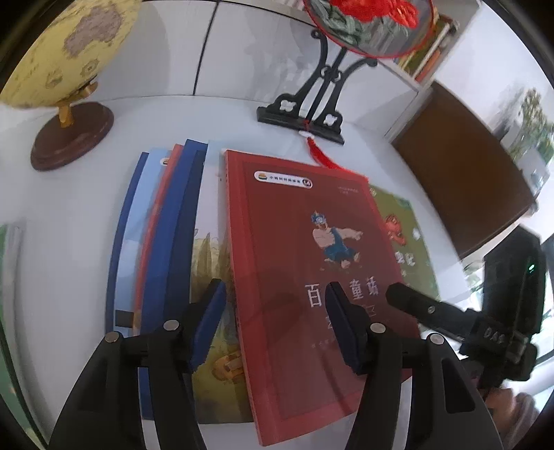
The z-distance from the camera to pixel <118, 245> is 5 in.
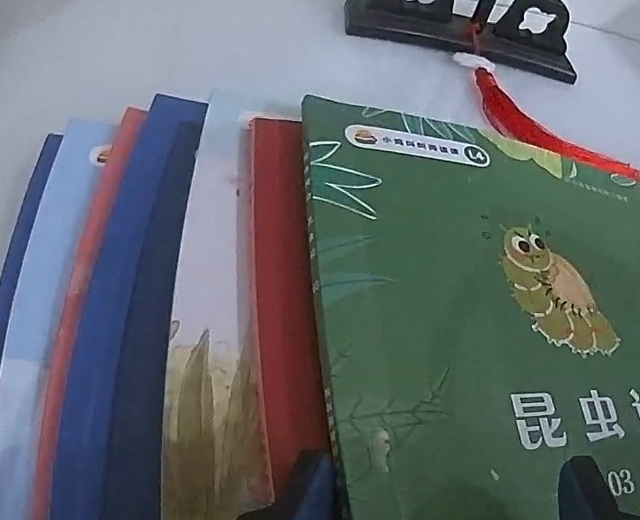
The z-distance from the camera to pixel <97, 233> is 7 in.
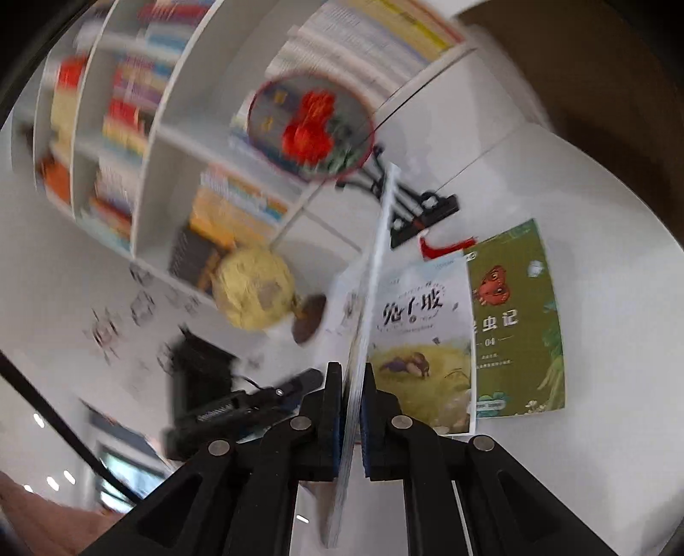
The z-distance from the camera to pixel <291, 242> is 24 in.
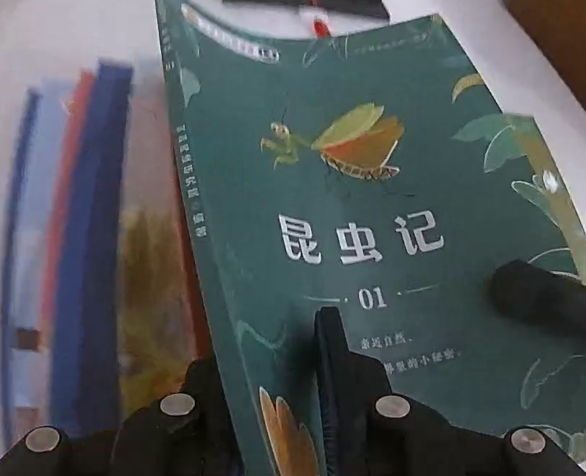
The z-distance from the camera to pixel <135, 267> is 7 in.
